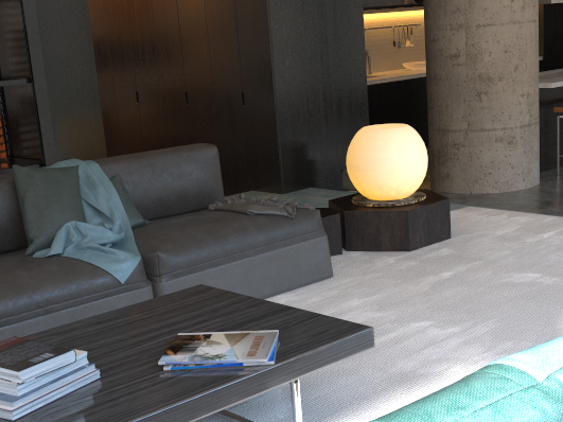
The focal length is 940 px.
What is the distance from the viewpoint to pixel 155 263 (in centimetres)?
403

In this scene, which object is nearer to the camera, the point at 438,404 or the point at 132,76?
the point at 438,404

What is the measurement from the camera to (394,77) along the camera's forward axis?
11793mm

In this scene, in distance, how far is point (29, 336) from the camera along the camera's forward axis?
10.2 ft

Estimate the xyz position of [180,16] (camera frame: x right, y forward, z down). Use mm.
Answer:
(-806, 7682, -1555)

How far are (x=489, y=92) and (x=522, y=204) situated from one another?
1133 mm

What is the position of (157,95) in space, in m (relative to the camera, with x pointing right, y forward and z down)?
(-1.06, 8.14, -0.98)

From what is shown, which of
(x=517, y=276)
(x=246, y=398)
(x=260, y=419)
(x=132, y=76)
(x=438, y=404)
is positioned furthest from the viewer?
(x=132, y=76)

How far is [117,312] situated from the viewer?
130 inches

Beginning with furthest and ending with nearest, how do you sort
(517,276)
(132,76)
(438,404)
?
1. (132,76)
2. (517,276)
3. (438,404)

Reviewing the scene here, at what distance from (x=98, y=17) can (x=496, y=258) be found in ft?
16.7

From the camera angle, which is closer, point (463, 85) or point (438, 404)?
point (438, 404)

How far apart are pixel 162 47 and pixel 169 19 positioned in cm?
25

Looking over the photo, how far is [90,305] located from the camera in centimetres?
381

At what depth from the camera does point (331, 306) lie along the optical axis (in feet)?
13.8

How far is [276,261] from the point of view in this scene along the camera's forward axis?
4.44 metres

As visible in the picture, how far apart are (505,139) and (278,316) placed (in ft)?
20.3

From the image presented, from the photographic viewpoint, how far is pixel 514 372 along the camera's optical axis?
1.24 metres

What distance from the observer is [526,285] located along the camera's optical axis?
4.30 m

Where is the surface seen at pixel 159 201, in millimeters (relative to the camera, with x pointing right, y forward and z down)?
(-598, 4646, -42)

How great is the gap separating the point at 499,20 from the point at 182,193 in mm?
4909

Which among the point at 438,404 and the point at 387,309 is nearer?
the point at 438,404

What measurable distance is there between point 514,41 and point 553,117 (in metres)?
1.50
